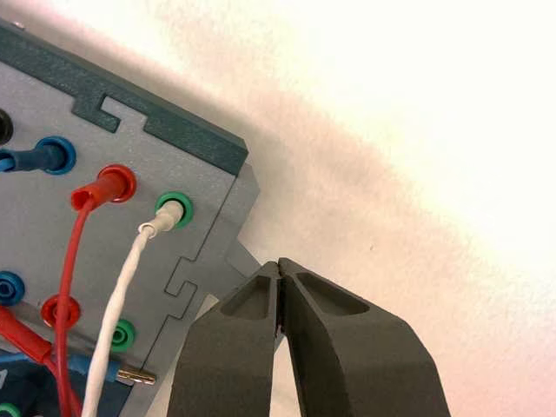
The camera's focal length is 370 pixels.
How do the point at column 381, row 167 and the point at column 77, row 156 compare, which is closer to the camera?
the point at column 77, row 156
Could you estimate how far the point at column 422, row 364 is from the camera?
0.07 m
What's the camera depth reading for the point at column 61, row 80?
0.14 m
